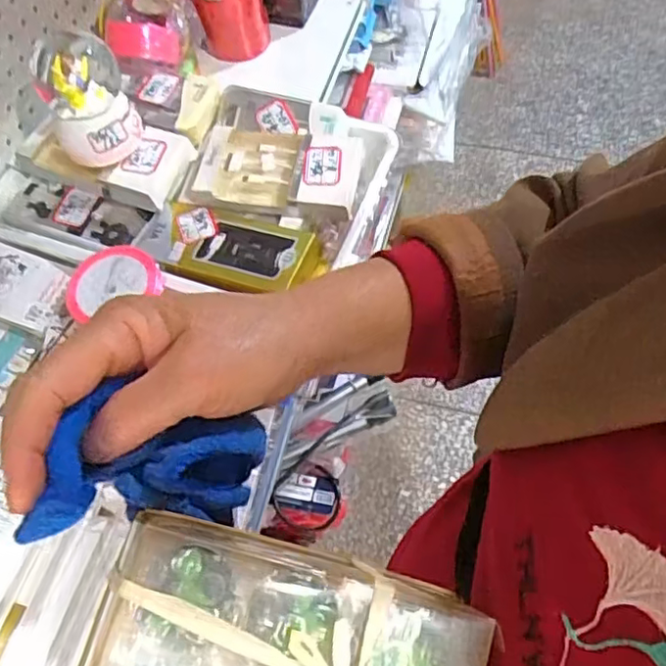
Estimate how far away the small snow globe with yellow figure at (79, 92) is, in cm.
59.9
